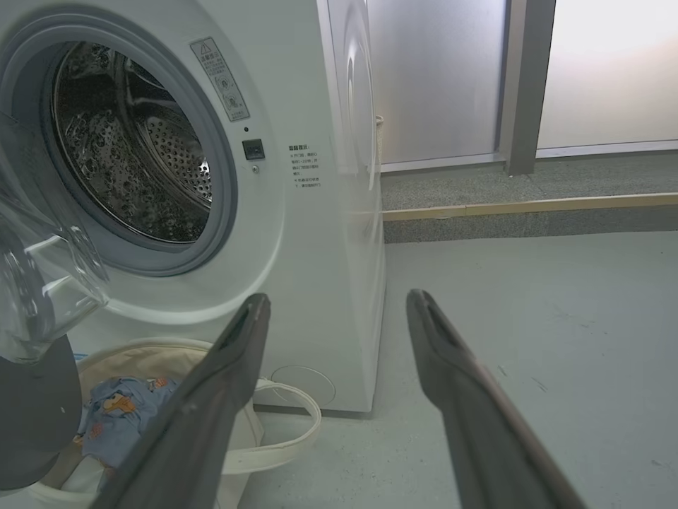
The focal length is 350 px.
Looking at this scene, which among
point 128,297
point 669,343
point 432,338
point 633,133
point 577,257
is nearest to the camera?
point 432,338

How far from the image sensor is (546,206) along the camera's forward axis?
1.026m

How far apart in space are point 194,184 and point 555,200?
998 mm

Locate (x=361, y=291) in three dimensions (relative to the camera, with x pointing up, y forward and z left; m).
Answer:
(-0.053, 0.498, -0.032)

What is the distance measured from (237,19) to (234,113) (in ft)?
0.301

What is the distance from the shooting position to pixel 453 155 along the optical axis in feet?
4.420

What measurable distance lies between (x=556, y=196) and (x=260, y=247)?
0.964m

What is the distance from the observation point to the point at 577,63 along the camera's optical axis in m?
1.104

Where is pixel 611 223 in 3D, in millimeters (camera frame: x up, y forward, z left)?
(94, 1020, -815)

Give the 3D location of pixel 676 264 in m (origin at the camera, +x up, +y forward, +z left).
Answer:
(-0.027, 0.883, -0.890)

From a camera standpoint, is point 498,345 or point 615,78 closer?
point 498,345

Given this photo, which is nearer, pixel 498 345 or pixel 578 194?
pixel 498 345

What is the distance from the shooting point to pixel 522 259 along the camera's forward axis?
1003mm

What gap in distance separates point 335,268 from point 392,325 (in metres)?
0.427

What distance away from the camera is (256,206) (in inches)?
17.17

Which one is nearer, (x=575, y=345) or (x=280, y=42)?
(x=280, y=42)

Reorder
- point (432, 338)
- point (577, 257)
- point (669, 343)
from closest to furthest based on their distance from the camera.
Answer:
point (432, 338)
point (669, 343)
point (577, 257)

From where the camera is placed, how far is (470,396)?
6.8cm

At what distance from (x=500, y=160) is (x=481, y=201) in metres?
0.290

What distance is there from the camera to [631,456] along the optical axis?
0.511 metres

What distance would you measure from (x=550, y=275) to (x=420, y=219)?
394mm

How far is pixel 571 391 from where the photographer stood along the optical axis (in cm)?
62.4

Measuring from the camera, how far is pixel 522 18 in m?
1.006
